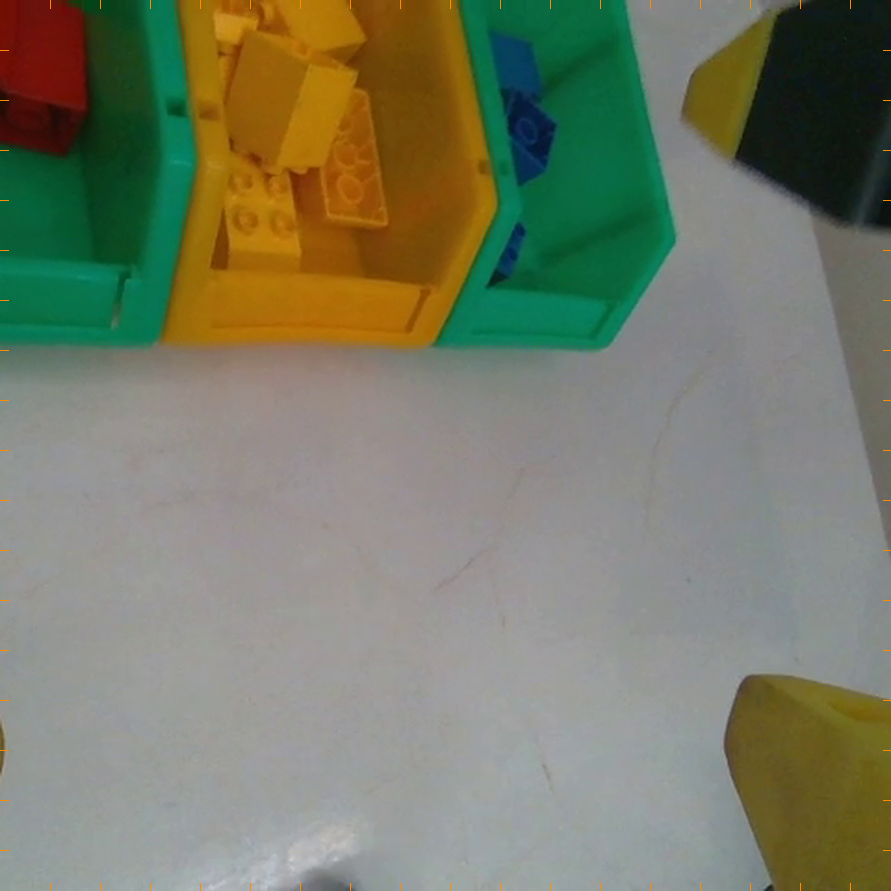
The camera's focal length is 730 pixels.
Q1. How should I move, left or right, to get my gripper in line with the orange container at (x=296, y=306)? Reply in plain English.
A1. I'm going with left.

